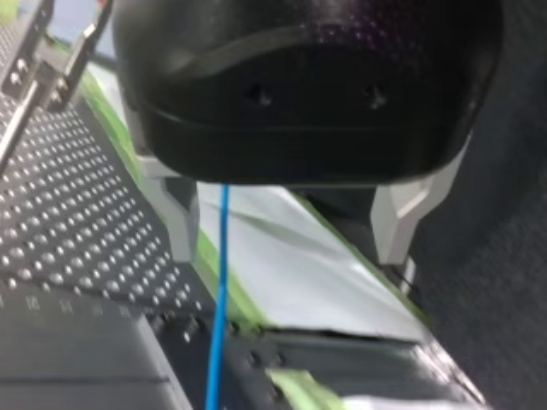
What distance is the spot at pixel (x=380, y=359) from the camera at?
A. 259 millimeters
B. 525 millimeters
B

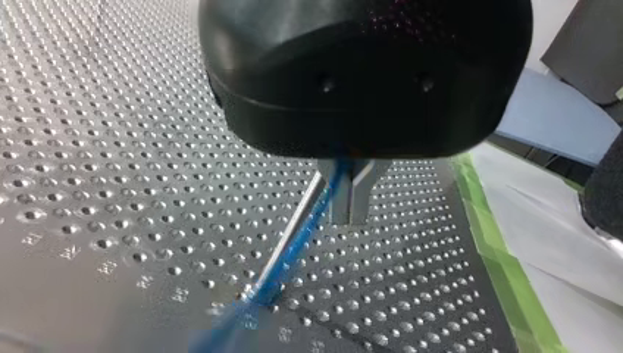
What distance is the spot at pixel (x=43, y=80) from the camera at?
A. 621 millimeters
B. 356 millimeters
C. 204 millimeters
B

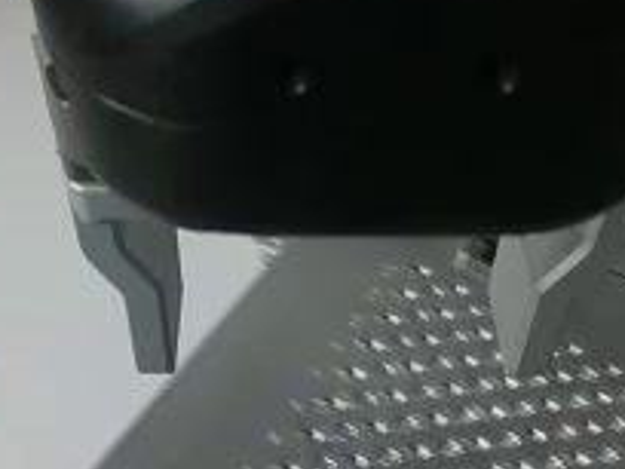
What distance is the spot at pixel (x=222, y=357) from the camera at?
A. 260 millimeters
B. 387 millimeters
B

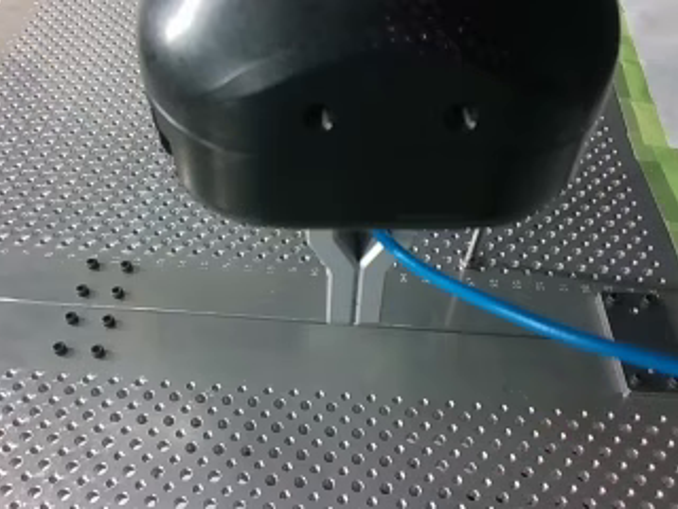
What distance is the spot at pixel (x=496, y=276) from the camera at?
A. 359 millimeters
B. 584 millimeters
B

